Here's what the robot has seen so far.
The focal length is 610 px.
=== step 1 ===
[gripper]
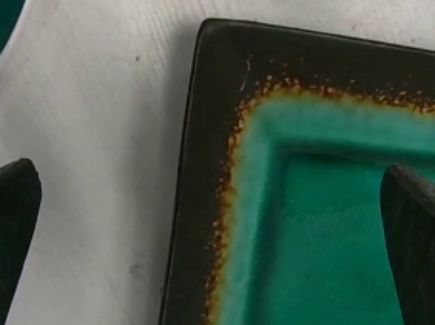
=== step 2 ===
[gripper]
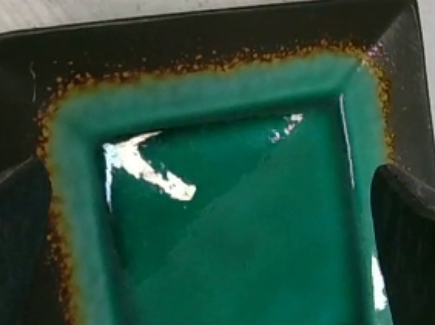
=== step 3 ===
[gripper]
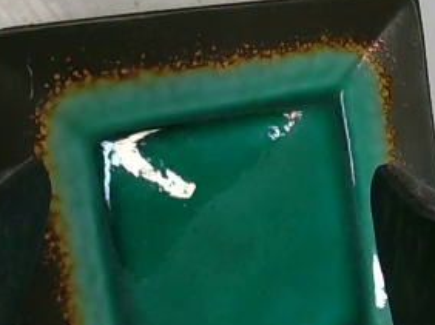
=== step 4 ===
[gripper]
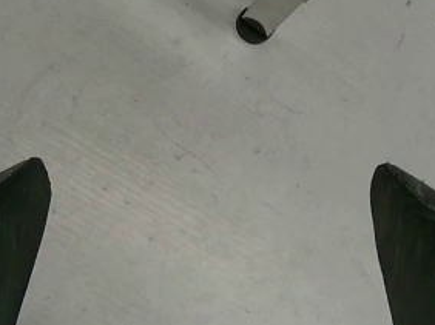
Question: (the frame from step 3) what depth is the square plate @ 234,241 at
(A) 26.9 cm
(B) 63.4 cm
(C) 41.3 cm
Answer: (A) 26.9 cm

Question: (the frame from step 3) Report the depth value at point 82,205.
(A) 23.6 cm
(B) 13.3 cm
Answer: (A) 23.6 cm

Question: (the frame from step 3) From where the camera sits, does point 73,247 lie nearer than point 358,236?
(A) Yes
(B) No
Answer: (A) Yes

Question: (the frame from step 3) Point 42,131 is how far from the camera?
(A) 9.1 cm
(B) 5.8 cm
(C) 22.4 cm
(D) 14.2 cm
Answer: (C) 22.4 cm

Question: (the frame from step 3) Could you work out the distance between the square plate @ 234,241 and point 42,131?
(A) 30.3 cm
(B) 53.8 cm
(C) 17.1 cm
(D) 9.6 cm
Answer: (D) 9.6 cm

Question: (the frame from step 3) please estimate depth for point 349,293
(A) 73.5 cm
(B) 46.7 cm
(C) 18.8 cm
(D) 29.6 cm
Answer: (D) 29.6 cm

